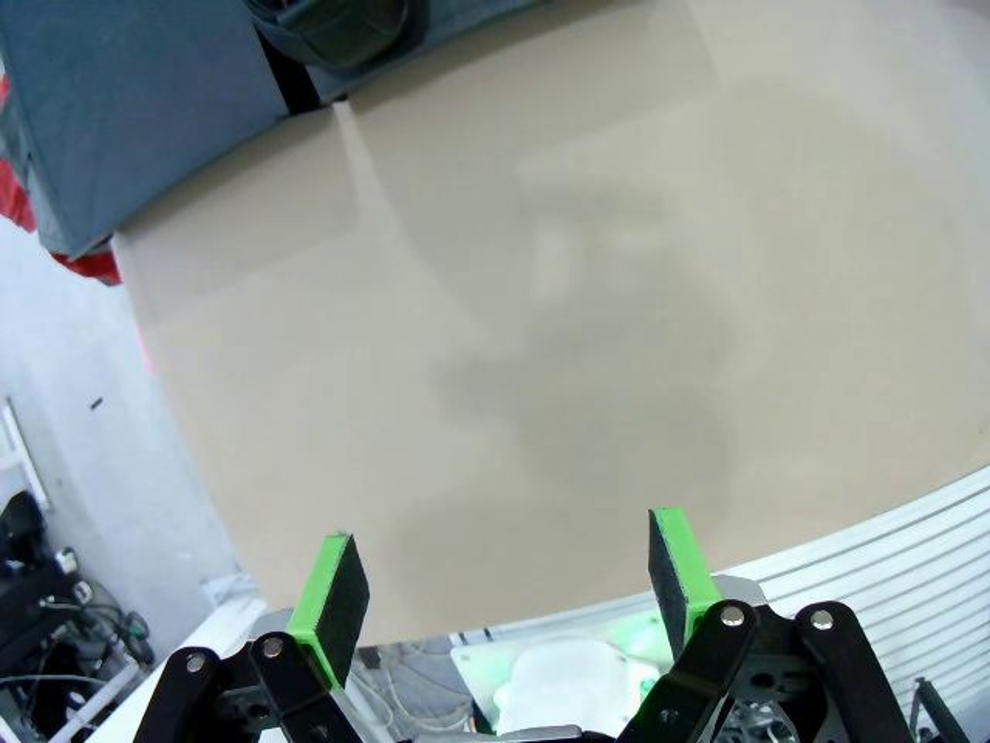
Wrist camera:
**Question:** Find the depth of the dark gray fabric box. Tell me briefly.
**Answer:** The distance from the camera to the dark gray fabric box is 10.7 inches.

